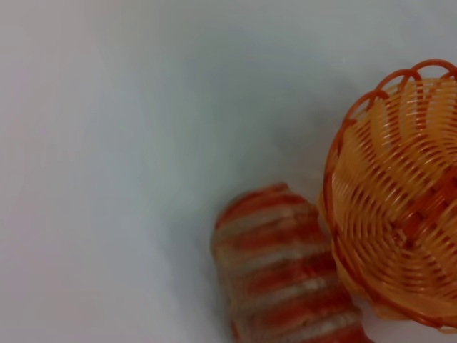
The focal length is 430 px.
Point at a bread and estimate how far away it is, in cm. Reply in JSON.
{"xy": [286, 278], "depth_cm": 19.5}
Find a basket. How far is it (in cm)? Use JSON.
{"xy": [399, 214], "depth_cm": 23.2}
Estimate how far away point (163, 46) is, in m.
0.27
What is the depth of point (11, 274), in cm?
20.6
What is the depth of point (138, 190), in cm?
23.4
